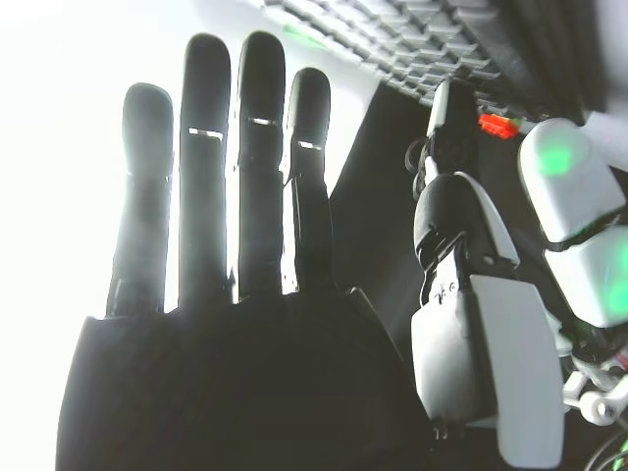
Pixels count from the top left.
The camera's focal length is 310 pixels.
pixel (272,25) camera distance = 328mm.
Distance (pixel (431,15), pixel (446,18)) = 6mm.
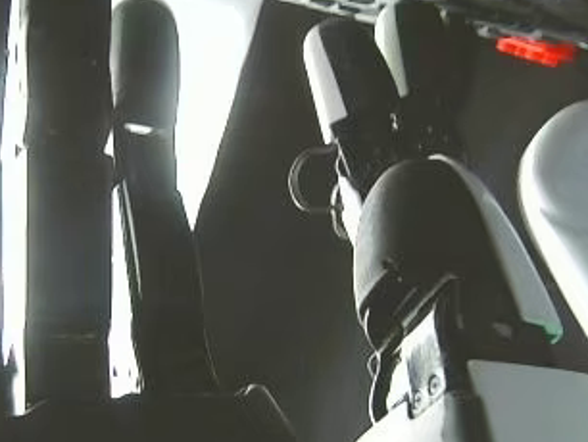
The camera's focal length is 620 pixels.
pixel (283,110) camera distance = 463mm.
Distance (pixel (221,141), pixel (283,110)) = 50mm.
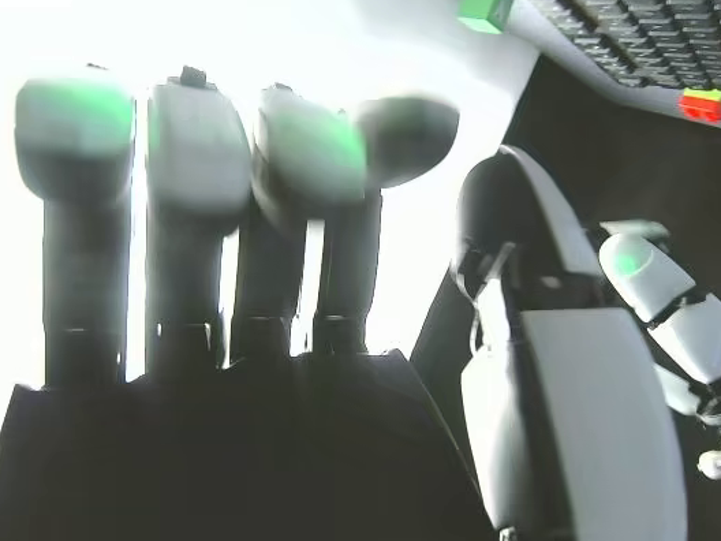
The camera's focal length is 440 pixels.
pixel (447,302) camera distance = 574mm.
Distance (pixel (444,323), pixel (634,202)) = 286mm.
